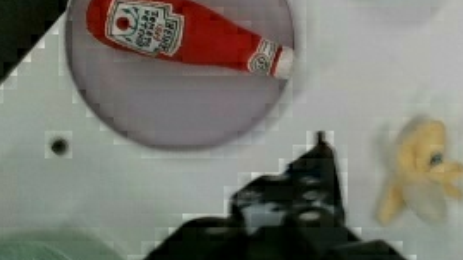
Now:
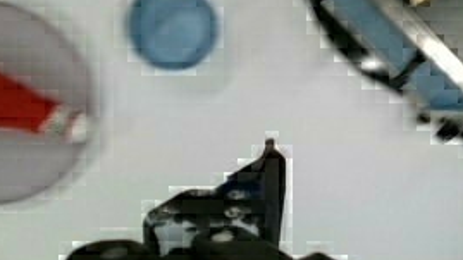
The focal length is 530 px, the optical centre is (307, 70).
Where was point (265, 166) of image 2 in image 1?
on the gripper
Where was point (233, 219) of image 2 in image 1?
on the gripper
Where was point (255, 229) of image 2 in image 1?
on the gripper
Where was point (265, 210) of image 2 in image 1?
on the gripper
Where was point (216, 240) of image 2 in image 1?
on the gripper
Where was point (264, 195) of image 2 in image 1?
on the gripper
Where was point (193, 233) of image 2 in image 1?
on the gripper
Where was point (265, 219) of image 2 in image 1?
on the gripper
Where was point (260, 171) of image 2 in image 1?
on the gripper
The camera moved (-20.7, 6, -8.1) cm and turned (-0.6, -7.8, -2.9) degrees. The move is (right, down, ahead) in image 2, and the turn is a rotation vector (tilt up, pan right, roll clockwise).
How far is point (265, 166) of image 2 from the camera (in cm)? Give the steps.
Match in image 1: it moves with the camera, so can't triangulate
Estimated depth: about 13.8 cm
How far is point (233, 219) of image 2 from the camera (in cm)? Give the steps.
Match in image 1: it moves with the camera, so can't triangulate
Estimated depth: about 10.9 cm
